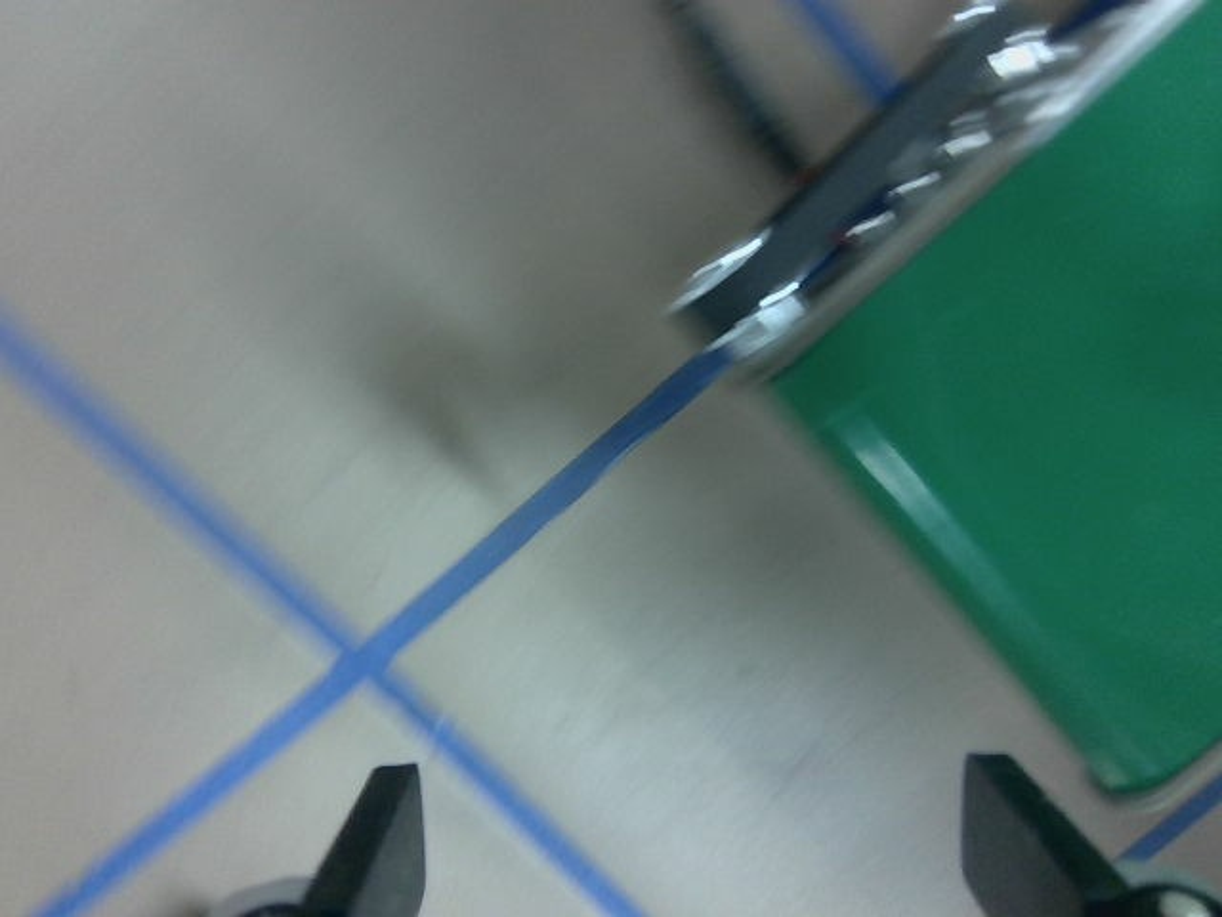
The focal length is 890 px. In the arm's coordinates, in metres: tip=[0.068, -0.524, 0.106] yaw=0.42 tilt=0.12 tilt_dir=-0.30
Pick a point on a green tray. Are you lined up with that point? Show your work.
Green tray: at (1016, 400)
Going straight down, the gripper lands at: (625, 578)
Gap right in the image ~ 0.099 m
Gap up in the image ~ 0.057 m
Image right, in the arm's axes = (cos(yaw), sin(yaw)) = (cos(0.42), sin(0.42)) = (0.913, 0.408)
Image up, in the arm's axes = (-sin(yaw), cos(yaw)) = (-0.408, 0.913)
Move = gap right * image right + gap up * image up = 0.099 * (0.913, 0.408) + 0.057 * (-0.408, 0.913) = (0.067, 0.092) m
Goal = tip + move = (0.068, -0.524) + (0.067, 0.092) = (0.135, -0.432) m
Distance to move = sqrt(0.067**2 + 0.092**2) = 0.114 m
Lined up (within 0.02 m)? 0.114 >= 0.02, so no
